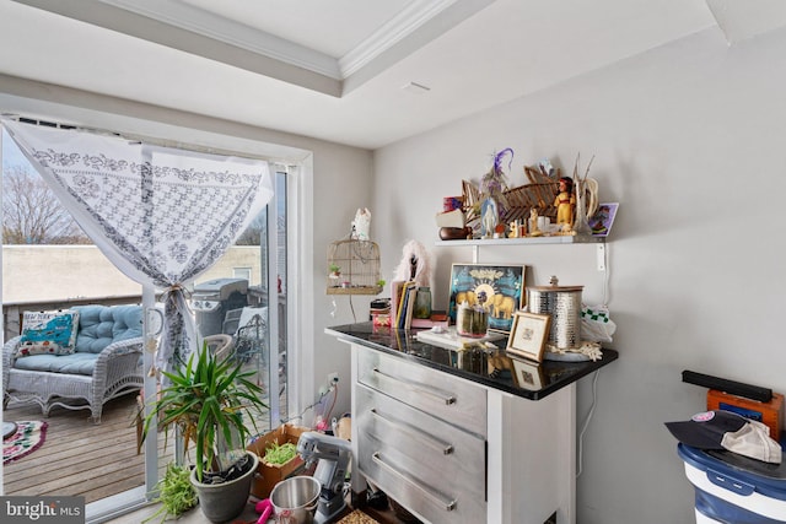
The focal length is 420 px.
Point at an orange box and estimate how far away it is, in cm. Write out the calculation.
Position in the image: (750, 409)
Edge pixels: (708, 395), (782, 419)
Size in pixels = √((782 - 708)² + (419 - 395)²) = 78 px
True size ≈ 35.7 cm
Distance = focal length · true size / size in pixels = 420 · 35.7 / 78 = 192.2 cm
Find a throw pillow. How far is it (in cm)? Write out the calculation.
Position in the image: (48, 333)
Edge pixels: (20, 341), (77, 323)
Size in pixels = √((77 - 20)² + (341 - 323)²) = 60 px
True size ≈ 50.4 cm
Distance = focal length · true size / size in pixels = 420 · 50.4 / 60 = 352.8 cm
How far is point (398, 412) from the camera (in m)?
2.578
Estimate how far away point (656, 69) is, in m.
2.245
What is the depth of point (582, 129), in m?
2.522
